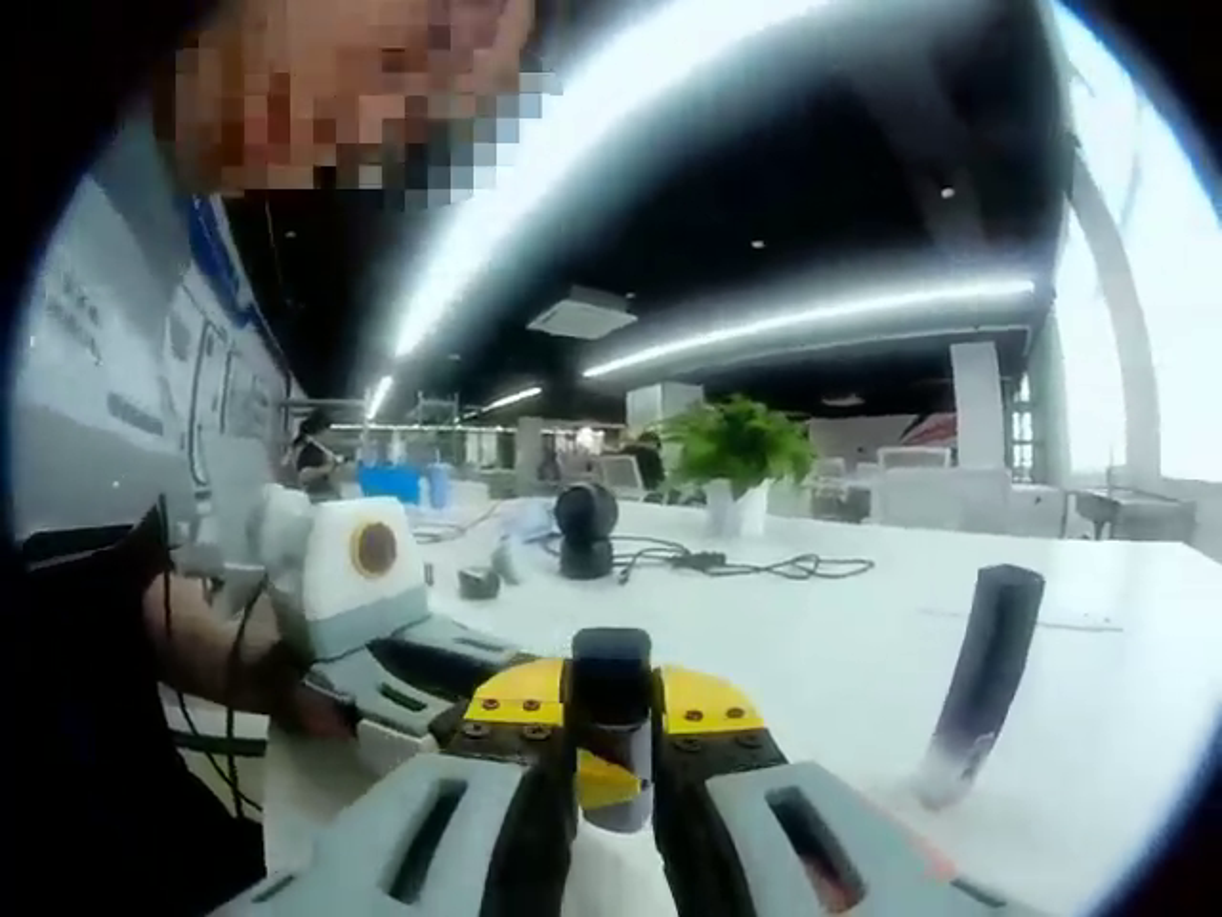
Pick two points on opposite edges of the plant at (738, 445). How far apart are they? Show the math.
Real size ≈ 19.6 cm
Edges: (726, 401), (750, 487)
Size in pixels = sqrt((750 - 726)^2 + (487 - 401)^2) = 89 px
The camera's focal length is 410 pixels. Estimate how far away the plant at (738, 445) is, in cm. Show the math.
Depth = focal length * real size / size in pixels = 410 * 19.6 / 89 = 90.3 cm
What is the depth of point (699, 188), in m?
2.175
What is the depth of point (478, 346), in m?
4.729
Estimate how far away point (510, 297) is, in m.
3.636
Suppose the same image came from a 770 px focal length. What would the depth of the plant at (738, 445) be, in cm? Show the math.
Depth = focal length * real size / size in pixels = 770 * 19.6 / 89 = 169.6 cm
